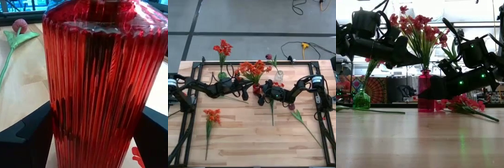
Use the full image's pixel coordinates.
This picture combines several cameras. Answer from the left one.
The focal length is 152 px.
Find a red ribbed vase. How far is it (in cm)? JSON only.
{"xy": [106, 70], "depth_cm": 5.7}
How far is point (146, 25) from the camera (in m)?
0.054
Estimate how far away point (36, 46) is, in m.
0.319
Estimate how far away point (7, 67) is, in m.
0.242
